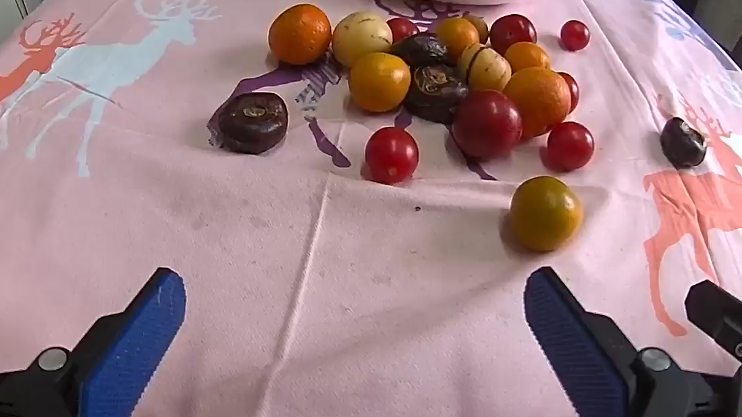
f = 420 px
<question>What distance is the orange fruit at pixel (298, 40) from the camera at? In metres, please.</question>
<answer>0.271</answer>
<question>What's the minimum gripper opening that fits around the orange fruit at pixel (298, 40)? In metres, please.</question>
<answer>0.045</answer>
